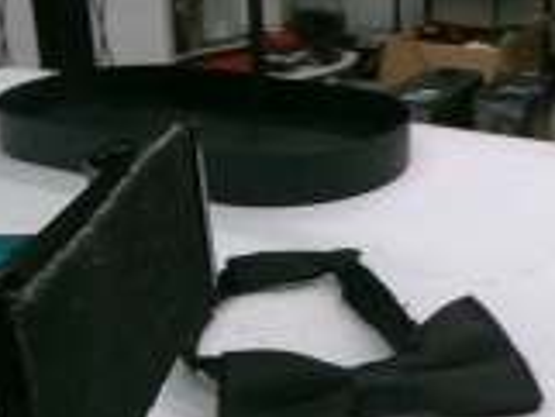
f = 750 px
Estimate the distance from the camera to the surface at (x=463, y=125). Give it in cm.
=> 183.1
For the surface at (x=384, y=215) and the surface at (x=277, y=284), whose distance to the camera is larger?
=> surface at (x=384, y=215)
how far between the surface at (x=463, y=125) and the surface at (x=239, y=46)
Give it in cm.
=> 155.6
